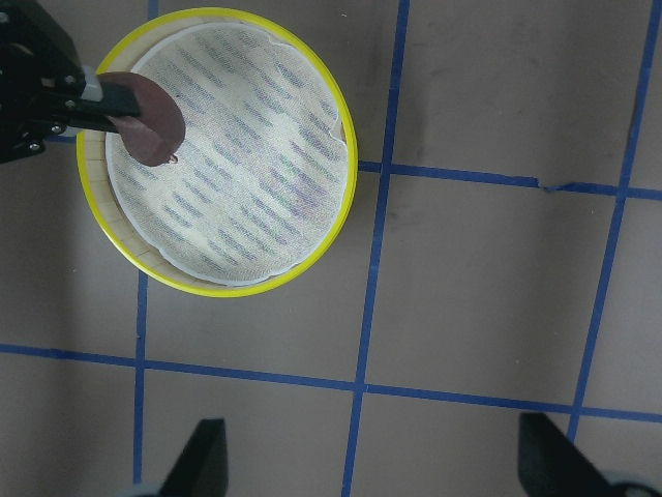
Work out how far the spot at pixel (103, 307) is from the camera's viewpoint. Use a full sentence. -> The z-distance from the camera to the spot at pixel (103, 307) is 52.6 centimeters.
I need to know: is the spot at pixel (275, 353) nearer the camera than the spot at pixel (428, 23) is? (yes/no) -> No.
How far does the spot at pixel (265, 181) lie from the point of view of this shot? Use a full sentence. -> From the viewpoint of this photo, the spot at pixel (265, 181) is 40.6 centimeters away.
